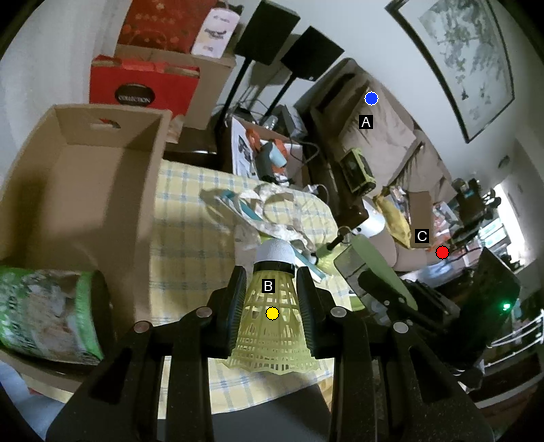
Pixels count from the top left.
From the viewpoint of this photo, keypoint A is 774 mm away.
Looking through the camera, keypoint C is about 1546 mm away.
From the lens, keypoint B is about 100 mm away.
